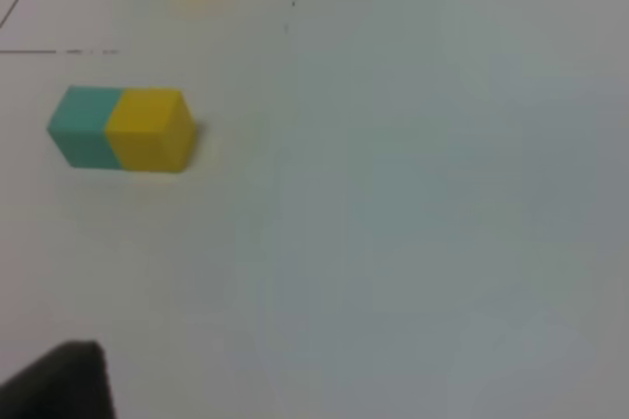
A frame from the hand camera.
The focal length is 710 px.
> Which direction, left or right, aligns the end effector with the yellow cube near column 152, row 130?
Left
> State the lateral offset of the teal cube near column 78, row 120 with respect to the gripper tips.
18.0 centimetres left
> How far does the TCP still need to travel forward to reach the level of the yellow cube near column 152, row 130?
32.6 centimetres
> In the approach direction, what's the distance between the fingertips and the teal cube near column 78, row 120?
34.1 centimetres
